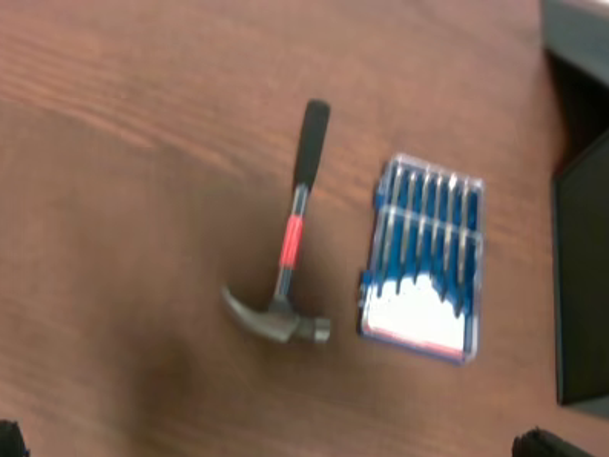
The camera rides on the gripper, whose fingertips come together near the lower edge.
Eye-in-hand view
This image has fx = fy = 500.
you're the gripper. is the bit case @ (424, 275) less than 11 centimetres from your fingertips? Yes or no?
no

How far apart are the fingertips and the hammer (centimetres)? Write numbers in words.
eighteen centimetres

